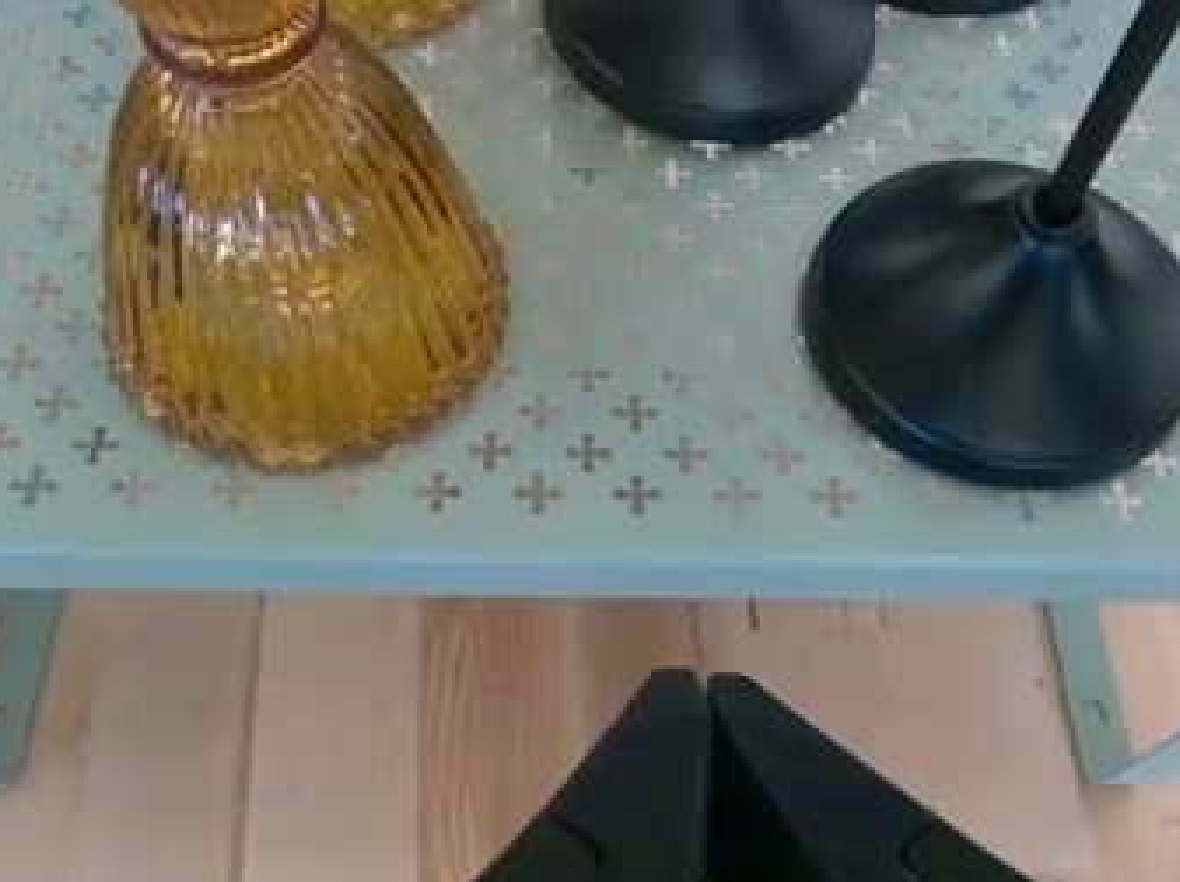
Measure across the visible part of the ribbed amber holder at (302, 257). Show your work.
Physical size: about 4.8 cm
Edge pixels: (107, 186), (441, 150)
Apparent size = sqrt((441 - 107)^2 + (186 - 150)^2) = 336 px
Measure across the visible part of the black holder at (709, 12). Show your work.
Physical size: about 6.5 cm
Edge pixels: (544, 15), (873, 15)
Apparent size = 873 - 544 = 329 px
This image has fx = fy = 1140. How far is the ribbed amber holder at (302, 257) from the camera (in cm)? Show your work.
Depth = focal length * physical size / apparent size = 1140 * 4.8 / 336 = 16.3 cm
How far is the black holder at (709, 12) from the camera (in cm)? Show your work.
Depth = focal length * physical size / apparent size = 1140 * 6.5 / 329 = 22.5 cm
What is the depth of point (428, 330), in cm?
17.6
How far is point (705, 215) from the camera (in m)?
0.210
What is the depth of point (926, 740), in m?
0.307
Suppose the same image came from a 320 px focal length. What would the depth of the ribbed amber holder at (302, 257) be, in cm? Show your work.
Depth = focal length * physical size / apparent size = 320 * 4.8 / 336 = 4.6 cm
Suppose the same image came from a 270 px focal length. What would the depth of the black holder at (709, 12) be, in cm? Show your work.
Depth = focal length * physical size / apparent size = 270 * 6.5 / 329 = 5.3 cm
